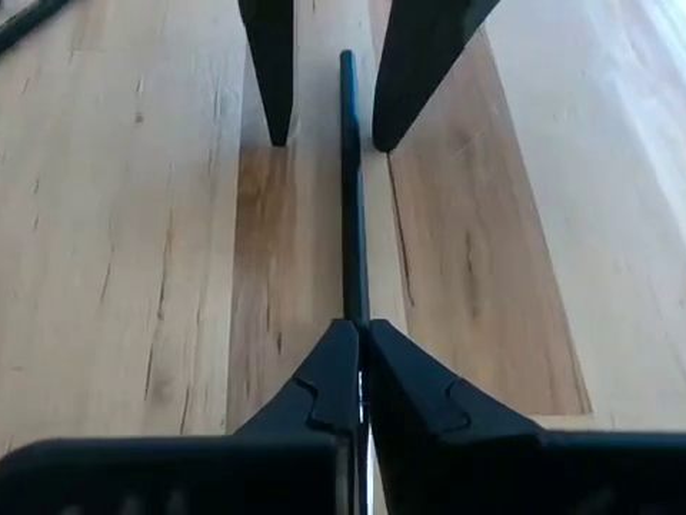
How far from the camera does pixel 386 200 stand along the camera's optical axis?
13.3cm

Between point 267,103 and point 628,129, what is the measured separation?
12.1 cm

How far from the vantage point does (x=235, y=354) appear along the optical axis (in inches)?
4.25

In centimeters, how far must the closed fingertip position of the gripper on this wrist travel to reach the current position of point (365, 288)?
1.4

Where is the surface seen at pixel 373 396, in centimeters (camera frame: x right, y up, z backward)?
(0.6, -2.7, -9.0)

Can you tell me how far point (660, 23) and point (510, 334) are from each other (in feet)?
0.512

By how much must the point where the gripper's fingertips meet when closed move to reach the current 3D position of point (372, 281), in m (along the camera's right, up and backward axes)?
(0.002, 0.013, -0.012)

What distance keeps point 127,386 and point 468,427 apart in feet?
0.250

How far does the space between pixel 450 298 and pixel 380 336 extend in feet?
0.115

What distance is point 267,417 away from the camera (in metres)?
0.061

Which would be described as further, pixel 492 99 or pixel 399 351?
pixel 492 99

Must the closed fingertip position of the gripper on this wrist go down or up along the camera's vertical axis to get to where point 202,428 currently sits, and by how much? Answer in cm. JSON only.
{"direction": "down", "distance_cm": 1.9}

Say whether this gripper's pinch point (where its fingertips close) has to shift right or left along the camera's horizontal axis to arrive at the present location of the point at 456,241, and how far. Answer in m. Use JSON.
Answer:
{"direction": "right", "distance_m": 0.026}

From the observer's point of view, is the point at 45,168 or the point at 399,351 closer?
the point at 399,351

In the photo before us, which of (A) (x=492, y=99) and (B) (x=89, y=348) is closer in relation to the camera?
(B) (x=89, y=348)

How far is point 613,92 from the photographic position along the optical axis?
16.7cm

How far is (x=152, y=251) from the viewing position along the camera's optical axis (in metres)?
0.117

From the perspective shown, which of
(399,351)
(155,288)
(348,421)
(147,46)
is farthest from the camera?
(147,46)

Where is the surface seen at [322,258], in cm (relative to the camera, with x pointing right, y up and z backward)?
(-0.6, 0.0, -12.2)

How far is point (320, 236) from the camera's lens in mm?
125

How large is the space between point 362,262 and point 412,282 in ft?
0.046

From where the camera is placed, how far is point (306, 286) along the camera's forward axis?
4.64 inches

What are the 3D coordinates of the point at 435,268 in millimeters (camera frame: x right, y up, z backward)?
(24, -3, -125)

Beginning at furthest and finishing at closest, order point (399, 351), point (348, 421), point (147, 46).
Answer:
1. point (147, 46)
2. point (399, 351)
3. point (348, 421)

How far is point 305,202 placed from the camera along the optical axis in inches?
5.09

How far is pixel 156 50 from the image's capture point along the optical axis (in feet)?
0.487

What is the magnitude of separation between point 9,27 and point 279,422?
157mm
